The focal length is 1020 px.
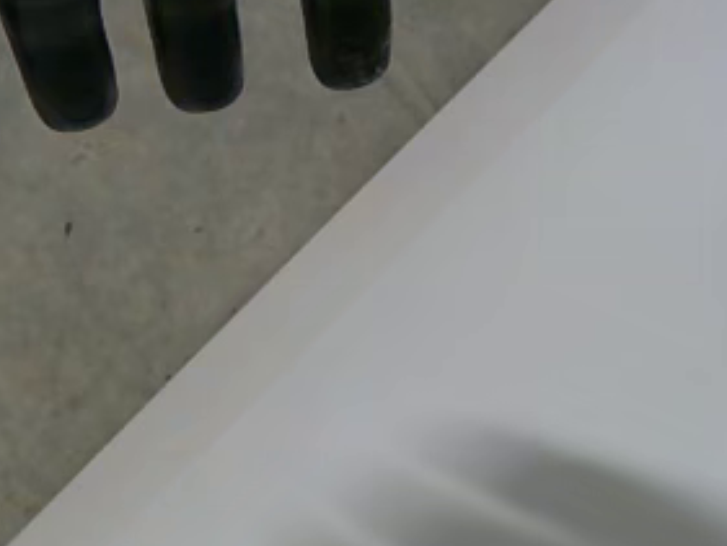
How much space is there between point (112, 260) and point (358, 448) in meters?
0.309

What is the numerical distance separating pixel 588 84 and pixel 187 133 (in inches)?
9.48

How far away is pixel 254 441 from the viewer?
386mm

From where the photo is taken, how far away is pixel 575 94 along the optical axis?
457mm

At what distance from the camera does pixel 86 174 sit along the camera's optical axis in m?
0.573

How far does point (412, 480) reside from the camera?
268 mm

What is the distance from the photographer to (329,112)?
2.048 ft

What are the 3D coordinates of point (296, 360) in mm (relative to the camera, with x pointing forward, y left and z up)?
(432, 28, -38)

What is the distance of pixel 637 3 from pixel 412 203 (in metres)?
0.143

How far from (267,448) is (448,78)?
13.81 inches

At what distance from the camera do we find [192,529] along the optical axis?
352 mm

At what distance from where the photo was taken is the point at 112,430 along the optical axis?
22.78 inches

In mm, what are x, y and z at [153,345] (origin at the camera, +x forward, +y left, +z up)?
(587, 121, -43)

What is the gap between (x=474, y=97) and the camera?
0.606 meters

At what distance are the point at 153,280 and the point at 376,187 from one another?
138 millimetres

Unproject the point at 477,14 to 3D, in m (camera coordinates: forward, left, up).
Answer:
(0.660, -0.071, 0.159)

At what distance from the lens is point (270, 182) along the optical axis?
2.006ft

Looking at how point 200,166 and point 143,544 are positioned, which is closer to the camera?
point 143,544

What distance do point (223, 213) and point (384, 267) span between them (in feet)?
0.587
